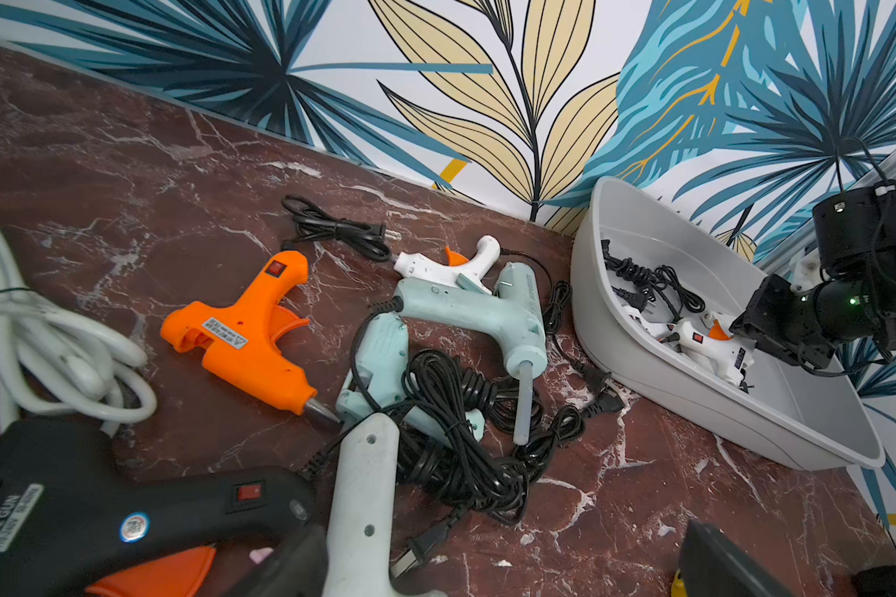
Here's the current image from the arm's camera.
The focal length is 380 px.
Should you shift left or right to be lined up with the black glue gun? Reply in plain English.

That's left.

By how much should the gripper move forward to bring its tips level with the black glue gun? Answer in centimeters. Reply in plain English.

It's 5.1 cm.

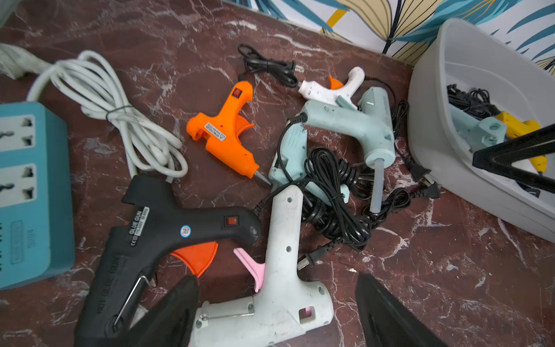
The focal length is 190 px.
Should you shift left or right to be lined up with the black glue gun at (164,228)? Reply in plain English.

That's left.

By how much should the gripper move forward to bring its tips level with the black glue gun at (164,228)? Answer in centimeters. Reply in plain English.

It's 8.3 cm.

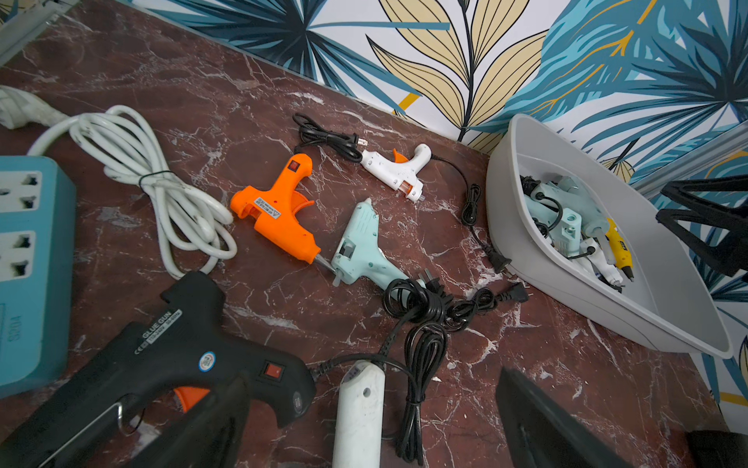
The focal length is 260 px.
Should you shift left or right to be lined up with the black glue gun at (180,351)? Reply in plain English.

That's left.

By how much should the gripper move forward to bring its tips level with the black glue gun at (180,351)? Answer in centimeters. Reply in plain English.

It's 6.6 cm.

